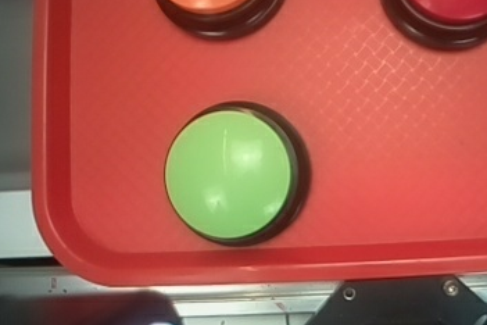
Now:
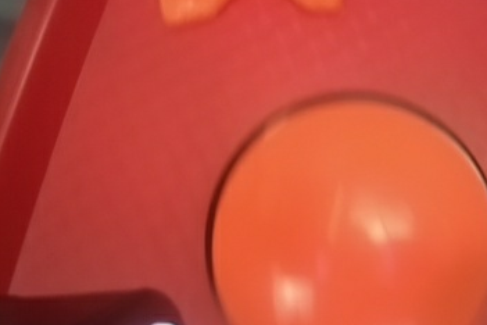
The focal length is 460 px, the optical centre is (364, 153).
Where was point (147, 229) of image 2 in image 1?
[129, 8]
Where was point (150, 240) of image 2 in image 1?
[132, 12]
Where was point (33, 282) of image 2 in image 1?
[83, 51]
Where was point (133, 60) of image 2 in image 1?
out of view
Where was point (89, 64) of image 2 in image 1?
out of view
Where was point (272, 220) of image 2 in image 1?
out of view
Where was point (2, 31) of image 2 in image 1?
out of view
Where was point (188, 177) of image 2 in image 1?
out of view
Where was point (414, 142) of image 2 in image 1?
out of view
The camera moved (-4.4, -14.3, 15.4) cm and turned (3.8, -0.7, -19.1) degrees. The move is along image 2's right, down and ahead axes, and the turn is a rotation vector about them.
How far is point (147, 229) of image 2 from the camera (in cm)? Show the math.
In image 1: (129, 8)
Lens distortion: too large to triangulate
Depth ≈ 14.3 cm
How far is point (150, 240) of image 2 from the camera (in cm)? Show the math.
In image 1: (132, 12)
Lens distortion: too large to triangulate
Depth ≈ 14.2 cm
